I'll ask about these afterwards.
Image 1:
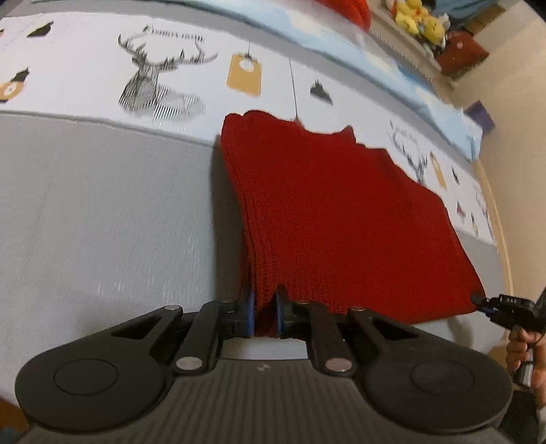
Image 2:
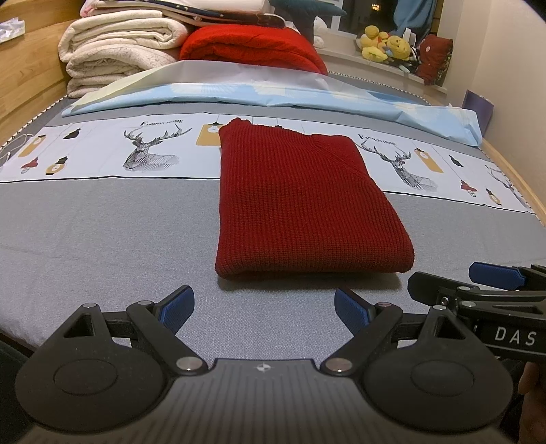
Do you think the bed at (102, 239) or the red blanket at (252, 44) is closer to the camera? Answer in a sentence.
Between the red blanket at (252, 44) and the bed at (102, 239), the nearer to the camera turns out to be the bed.

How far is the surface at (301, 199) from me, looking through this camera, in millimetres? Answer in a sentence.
The picture puts the surface at (301, 199) at a depth of 316 millimetres.

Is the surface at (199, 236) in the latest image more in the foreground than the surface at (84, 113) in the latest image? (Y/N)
Y

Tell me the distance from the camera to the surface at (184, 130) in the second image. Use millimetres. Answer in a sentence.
The depth of the surface at (184, 130) in the second image is 587 millimetres.

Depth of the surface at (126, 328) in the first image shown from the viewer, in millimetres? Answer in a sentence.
The surface at (126, 328) in the first image shown is at a depth of 76 millimetres.

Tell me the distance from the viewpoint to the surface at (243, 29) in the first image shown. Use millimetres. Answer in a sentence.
In camera coordinates, the surface at (243, 29) in the first image shown has a depth of 455 millimetres.

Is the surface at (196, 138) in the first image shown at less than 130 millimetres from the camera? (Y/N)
N

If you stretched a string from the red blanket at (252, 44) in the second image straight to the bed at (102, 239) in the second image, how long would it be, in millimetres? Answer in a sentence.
The red blanket at (252, 44) in the second image and the bed at (102, 239) in the second image sit about 814 millimetres from each other.

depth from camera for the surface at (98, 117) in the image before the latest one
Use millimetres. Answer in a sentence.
The z-distance from the camera to the surface at (98, 117) in the image before the latest one is 249 millimetres.

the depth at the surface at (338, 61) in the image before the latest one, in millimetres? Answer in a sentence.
Measured from the camera, the surface at (338, 61) in the image before the latest one is 582 millimetres away.

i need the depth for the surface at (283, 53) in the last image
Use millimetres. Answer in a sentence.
The surface at (283, 53) in the last image sits 770 millimetres from the camera.

